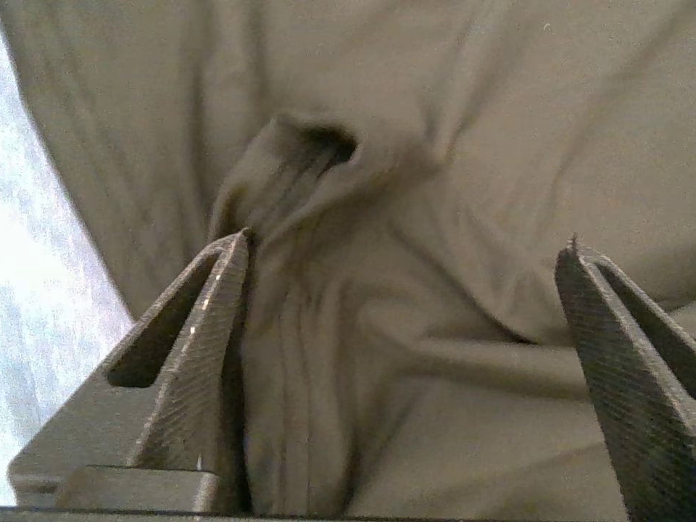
Judging by eye, the surface at 494,246 is 6.9 in from the camera.
In this image, the depth of the surface at 450,225 is roughly 6.8 in.
A straight line from the surface at 412,243 to the surface at 450,225 would be 0.6 in long.
